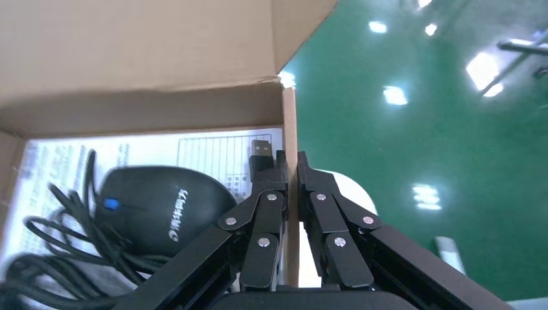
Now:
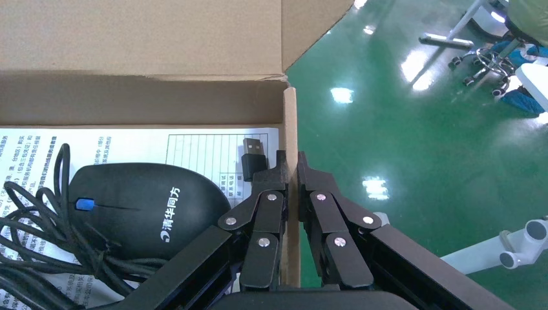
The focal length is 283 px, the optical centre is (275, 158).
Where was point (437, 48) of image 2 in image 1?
[519, 54]
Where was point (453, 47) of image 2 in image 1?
[540, 54]
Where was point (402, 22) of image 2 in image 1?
[479, 29]
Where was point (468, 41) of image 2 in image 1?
out of view
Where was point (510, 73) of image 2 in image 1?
out of view
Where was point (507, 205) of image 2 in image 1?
out of view
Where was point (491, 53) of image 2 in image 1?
out of view
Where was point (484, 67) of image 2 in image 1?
out of view
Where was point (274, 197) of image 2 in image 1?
on the gripper
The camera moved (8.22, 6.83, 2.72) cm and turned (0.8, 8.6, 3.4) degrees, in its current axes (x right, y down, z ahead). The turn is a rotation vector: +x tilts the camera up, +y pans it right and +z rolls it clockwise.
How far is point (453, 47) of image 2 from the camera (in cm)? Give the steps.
In image 1: (540, 54)
Lens distortion: small
Without the rotation = (540, 54) rotated by (-0.8, -8.6, -3.4) degrees = (463, 57)
Parallax in x = 463 - 453 = 10 px
Pixels from centre = 463 - 275 = 188 px
Depth = (focal length * move right - pixels from centre * move ahead) / parallax = (283 * 8.22 - 188 * 2.72) / 10 = (2326.26 - 511.36) / 10 = 1814.9 / 10 = 181.5 cm
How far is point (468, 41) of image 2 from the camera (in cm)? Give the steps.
In image 1: out of view, so can't triangulate
Depth by eye: about 186.7 cm
